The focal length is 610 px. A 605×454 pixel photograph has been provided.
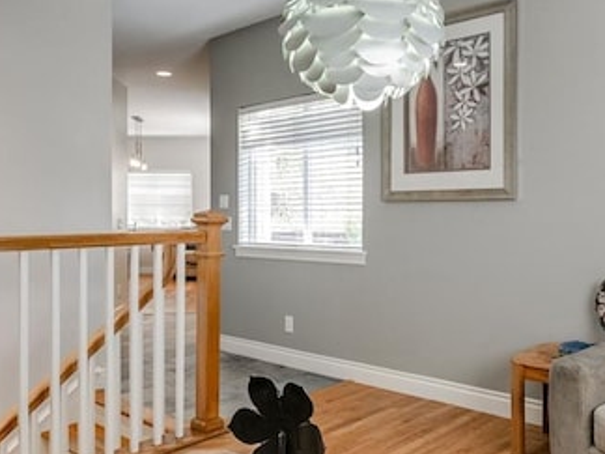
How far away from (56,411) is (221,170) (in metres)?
2.78

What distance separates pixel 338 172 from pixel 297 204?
0.45 metres

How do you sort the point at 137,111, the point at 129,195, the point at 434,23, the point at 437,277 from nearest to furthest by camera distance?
the point at 434,23, the point at 437,277, the point at 137,111, the point at 129,195

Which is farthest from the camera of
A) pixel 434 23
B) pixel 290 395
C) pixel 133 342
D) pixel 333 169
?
pixel 333 169

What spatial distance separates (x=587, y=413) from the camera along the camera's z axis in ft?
6.77

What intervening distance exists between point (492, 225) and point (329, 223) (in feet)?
4.17

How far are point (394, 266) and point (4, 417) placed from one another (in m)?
2.31

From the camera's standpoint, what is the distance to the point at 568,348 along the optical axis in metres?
2.69

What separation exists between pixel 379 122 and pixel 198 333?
1.74 metres

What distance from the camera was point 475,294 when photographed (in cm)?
334

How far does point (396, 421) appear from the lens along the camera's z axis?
321 centimetres

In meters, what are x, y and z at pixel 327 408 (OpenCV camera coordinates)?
(0.15, 1.03, 3.45)

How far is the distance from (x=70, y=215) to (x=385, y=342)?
2103 mm

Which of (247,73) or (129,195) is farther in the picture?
(129,195)

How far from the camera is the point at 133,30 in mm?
4940

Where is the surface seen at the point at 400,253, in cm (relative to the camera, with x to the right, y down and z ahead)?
(61, 16, 371)

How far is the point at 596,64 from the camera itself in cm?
282

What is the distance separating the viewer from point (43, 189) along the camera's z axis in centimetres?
371

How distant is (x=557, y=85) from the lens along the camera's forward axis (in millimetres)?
2970

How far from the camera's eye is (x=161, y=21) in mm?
4660

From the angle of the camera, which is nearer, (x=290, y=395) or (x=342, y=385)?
(x=290, y=395)

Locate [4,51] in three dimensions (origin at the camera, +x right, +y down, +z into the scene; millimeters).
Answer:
(-1657, -981, 3531)
